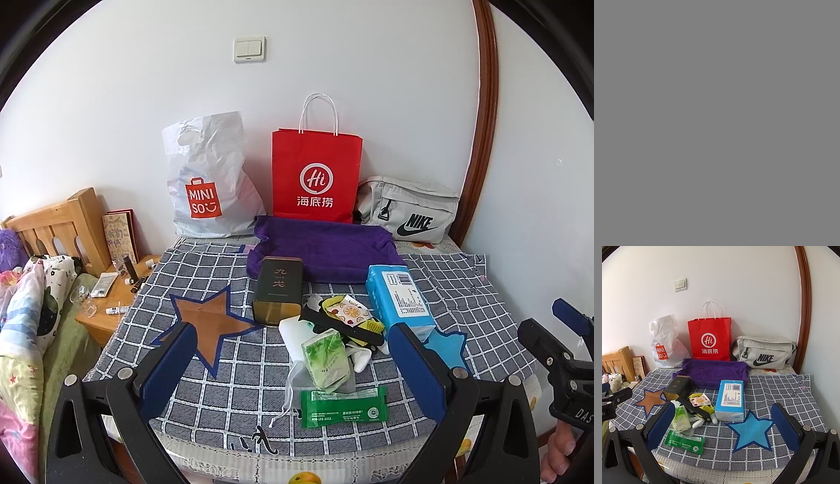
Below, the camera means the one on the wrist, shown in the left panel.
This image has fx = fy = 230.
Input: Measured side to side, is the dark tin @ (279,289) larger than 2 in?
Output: Yep.
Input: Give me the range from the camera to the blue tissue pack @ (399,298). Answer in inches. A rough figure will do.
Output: 14 in.
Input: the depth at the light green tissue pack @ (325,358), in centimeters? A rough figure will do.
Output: 28 cm.
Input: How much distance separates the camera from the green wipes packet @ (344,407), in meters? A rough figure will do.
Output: 0.26 m.
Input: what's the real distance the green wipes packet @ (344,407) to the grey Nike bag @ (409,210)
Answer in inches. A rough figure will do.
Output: 21 in.
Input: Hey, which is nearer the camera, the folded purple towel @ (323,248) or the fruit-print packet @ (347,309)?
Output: The fruit-print packet.
